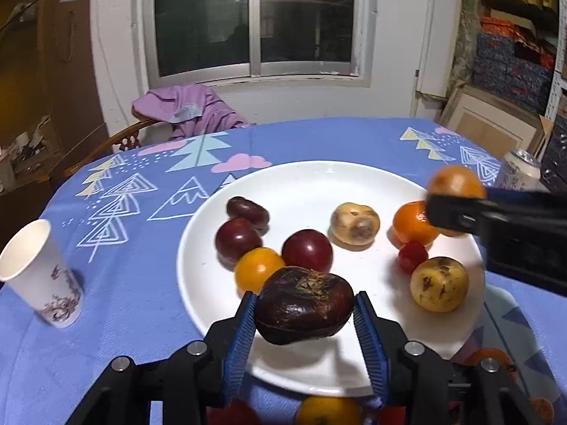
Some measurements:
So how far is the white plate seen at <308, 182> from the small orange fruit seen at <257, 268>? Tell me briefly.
Straight line: 0.153 metres.

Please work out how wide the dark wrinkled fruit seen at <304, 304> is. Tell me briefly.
About 0.040 metres.

